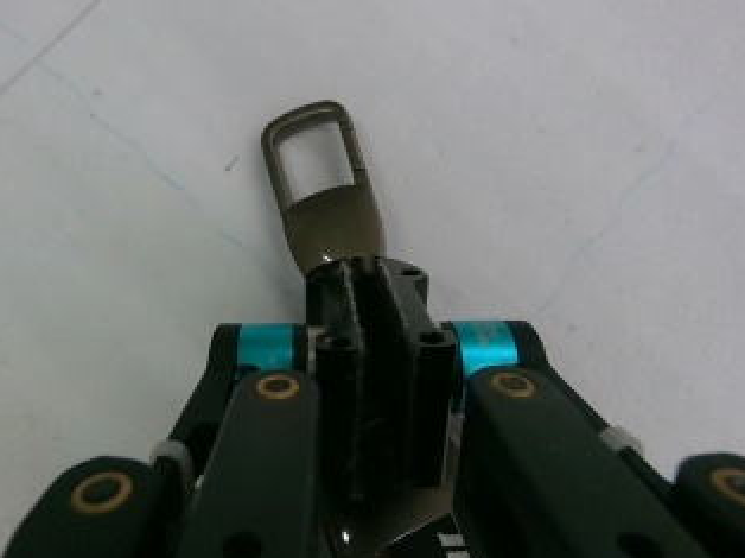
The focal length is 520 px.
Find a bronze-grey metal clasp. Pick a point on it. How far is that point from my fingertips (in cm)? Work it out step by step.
Where the fingertips would meet: pixel (348, 323), depth ≈ 11.2 cm
Bronze-grey metal clasp: pixel (330, 219), depth ≈ 9.2 cm
Ahead = object depth − fingertip depth = 9.2 − 11.2 = -2.0 cm
Right of the fingertips ≈ -0.5 cm
Down from the fingertips ≈ -2.0 cm
Total distance = √(ahead² + right² + down²) = √((-2.0)² + (-0.5)² + (-2.0)²) = 2.9 cm
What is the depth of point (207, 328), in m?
0.117
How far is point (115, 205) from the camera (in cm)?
12.0
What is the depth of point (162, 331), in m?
0.117
